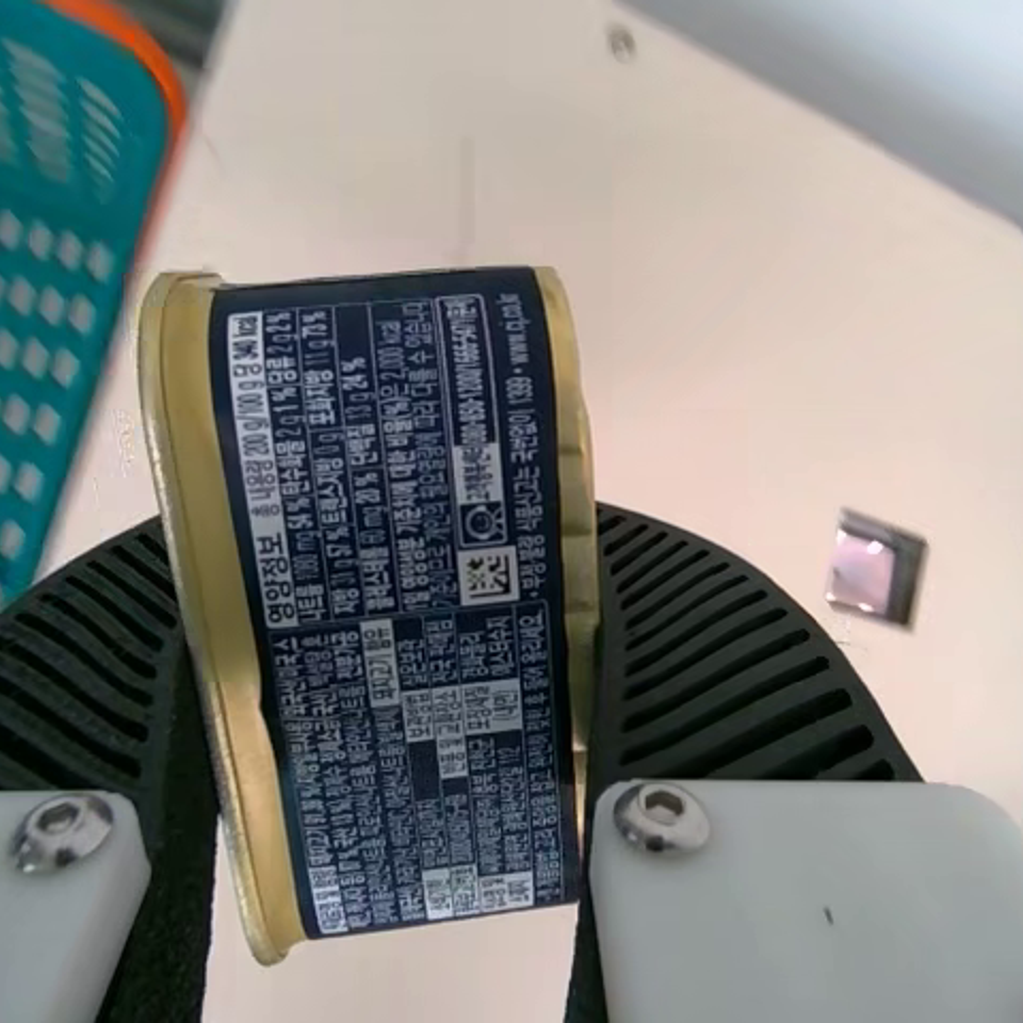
Question: Who's closer to the camera, the gold-rimmed can or the cream worktop?
Answer: The gold-rimmed can

Question: How long is the gold-rimmed can, measured along its longest visible side? (in inches)
Answer: 3.2 inches

Question: Is the breadth of the gold-rimmed can smaller than 3 inches? Return a boolean.
Answer: True

